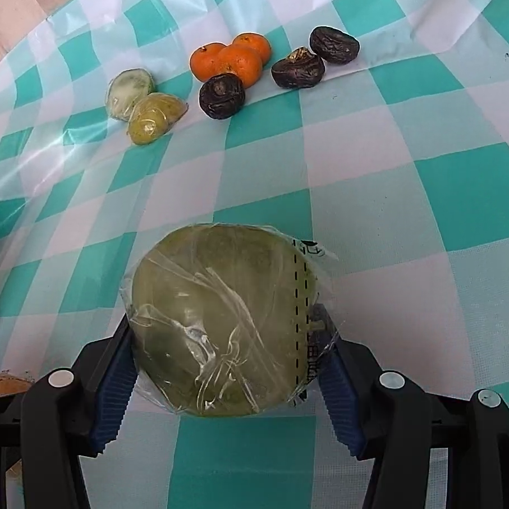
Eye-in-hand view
Q: how far and which way, in camera directions (left/right, up/down, forward/back), is the teal-and-white checked cloth near (483, 169) from the orange near (252, 40)? Report lengths in centimetres. Count right and down and forward as positive.
A: (10.0, 14.4, -15.4)
Q: Would a 10 centimetres gap between the fingers be wide enough for the bagged pale green fruit near (221, 299)? (Y/N)
A: Y
Q: From the camera's point of view, does the bagged pale green fruit near (221, 299) need to move closer or farther to get to the orange near (252, 40)?
A: farther
Q: Seen in the photo, is the bagged pale green fruit near (221, 299) positioned left or right of the teal-and-white checked cloth near (483, 169)?
A: left
Q: Where is the bagged pale green fruit near (221, 299) vertically in the frame compared to the orange near (252, 40), up or down?
A: down
